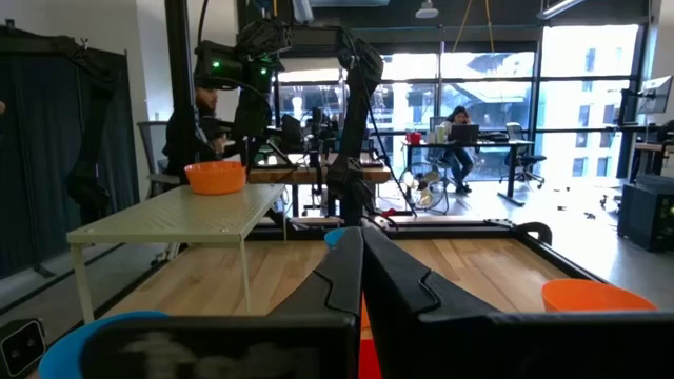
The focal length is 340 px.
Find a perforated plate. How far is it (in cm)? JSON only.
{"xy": [181, 216], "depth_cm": 48.3}
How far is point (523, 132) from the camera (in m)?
4.34
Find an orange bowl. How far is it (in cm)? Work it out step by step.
Pixel: (216, 178)
Endpoints: (187, 177), (244, 177)
Span in the image = 244 - 187 = 57 px
True span ≈ 10.3 cm
Depth = focal length × true span / span in the image = 340 × 10.3 / 57 = 61.4 cm
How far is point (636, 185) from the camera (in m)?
3.08
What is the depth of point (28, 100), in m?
2.51
